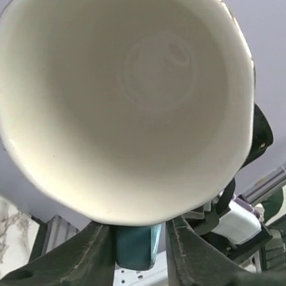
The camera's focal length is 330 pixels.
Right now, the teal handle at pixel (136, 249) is 2.4 cm from the gripper tips.
